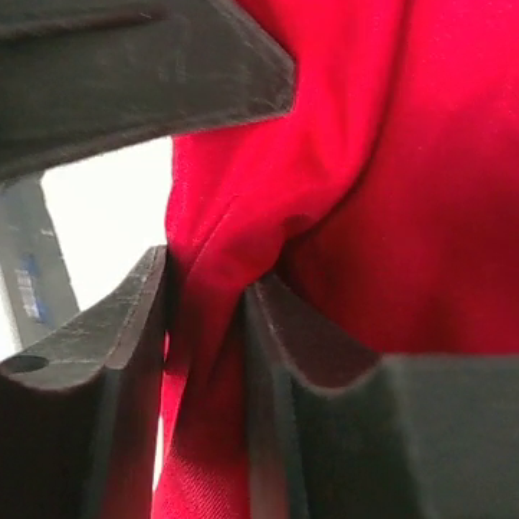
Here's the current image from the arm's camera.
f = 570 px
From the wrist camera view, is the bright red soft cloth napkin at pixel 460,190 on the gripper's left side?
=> no
